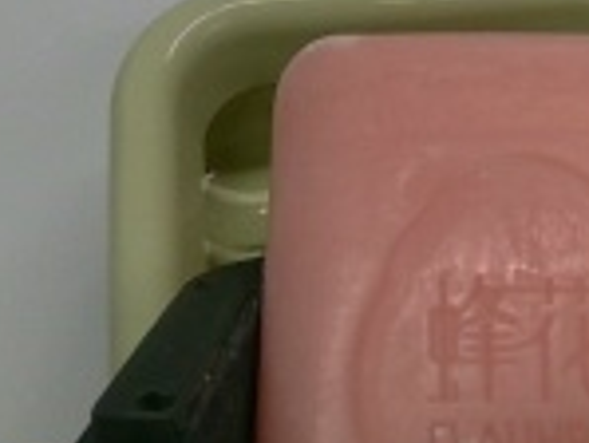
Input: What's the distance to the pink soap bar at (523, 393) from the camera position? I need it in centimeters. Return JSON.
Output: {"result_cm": 7.3}
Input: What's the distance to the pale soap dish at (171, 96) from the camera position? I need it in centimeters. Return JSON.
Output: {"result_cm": 12.1}
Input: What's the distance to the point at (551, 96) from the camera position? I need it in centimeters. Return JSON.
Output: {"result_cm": 8.3}
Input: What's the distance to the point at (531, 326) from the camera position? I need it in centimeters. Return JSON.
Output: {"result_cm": 7.5}
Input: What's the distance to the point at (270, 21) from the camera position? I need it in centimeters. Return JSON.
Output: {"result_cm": 12.6}
